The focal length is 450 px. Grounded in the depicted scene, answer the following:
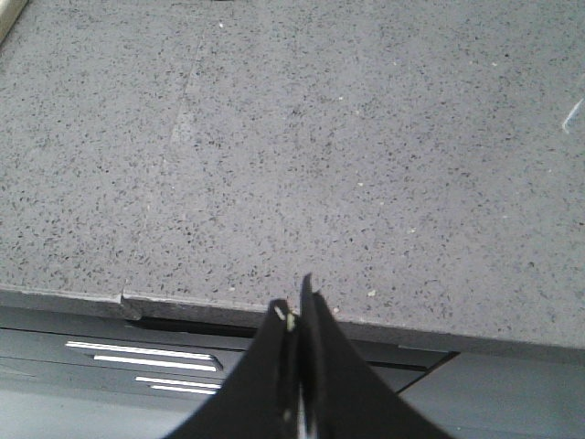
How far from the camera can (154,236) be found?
27.1 centimetres

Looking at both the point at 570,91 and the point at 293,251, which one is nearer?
the point at 293,251

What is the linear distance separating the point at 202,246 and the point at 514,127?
22.2 cm

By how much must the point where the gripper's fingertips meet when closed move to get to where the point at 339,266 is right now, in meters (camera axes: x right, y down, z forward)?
(0.026, 0.001, 0.144)

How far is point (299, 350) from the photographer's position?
0.309ft

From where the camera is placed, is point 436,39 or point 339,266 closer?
point 339,266

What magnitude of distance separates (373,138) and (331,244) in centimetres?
8.5

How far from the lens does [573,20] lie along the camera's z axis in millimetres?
359

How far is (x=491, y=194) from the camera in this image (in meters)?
0.282

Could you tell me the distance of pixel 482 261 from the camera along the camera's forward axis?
0.261 meters

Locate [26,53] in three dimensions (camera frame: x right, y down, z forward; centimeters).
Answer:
(-20.4, -12.0, 35.1)

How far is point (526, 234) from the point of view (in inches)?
10.58

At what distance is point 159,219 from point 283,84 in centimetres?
13.4

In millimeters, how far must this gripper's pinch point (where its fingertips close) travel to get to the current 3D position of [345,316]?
135

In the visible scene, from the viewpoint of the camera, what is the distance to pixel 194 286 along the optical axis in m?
0.255

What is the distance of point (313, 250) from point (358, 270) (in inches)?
1.14

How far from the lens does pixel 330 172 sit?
0.292 metres

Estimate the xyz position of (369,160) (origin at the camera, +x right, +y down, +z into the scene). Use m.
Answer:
(0.053, -0.032, 0.296)

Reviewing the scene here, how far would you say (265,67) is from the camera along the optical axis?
1.106 feet

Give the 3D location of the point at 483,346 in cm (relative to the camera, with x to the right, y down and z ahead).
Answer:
(10.5, 7.4, 24.6)

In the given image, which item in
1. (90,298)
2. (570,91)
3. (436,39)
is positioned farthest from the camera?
(436,39)

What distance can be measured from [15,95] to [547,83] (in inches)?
15.17

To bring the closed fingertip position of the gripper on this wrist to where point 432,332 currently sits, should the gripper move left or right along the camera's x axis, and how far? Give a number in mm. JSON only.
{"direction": "right", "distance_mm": 73}

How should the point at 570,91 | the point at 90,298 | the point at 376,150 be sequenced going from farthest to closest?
the point at 570,91 > the point at 376,150 > the point at 90,298

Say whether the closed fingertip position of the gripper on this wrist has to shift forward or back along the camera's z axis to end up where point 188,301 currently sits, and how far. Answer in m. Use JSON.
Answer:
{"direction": "forward", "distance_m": 0.135}

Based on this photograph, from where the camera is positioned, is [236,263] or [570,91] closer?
[236,263]

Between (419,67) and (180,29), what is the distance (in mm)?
187
